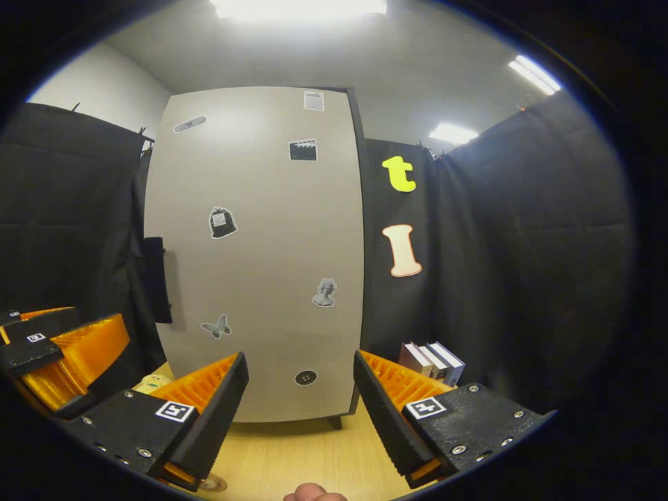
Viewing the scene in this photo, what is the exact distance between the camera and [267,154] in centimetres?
31.7

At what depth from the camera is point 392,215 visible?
3.810 feet

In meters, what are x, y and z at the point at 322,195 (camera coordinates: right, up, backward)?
(-0.017, 0.100, -0.351)

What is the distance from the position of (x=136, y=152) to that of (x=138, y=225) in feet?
1.60

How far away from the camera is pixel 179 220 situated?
27.0cm

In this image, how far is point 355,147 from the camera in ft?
1.19

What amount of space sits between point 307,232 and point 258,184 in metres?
0.12

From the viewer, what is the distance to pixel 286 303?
13.38 inches

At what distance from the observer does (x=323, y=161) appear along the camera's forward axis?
1.145ft

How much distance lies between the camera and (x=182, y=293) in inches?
10.74

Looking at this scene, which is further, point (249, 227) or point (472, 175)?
point (472, 175)

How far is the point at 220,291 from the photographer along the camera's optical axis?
0.30 m

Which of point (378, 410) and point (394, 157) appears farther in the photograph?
point (394, 157)

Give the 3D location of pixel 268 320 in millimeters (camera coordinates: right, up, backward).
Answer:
(-101, -128, -330)

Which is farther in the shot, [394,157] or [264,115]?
[394,157]

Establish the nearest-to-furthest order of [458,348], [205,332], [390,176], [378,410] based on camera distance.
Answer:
[378,410]
[205,332]
[458,348]
[390,176]

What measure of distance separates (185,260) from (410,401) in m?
0.33

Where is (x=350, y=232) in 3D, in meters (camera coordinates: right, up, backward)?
(0.028, 0.033, -0.368)

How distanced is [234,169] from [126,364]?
44.08 inches

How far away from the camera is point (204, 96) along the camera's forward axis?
261mm

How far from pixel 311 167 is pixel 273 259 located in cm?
18.0

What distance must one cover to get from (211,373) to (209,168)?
318 mm

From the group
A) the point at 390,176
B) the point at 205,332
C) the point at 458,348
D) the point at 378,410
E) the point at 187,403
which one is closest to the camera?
the point at 187,403
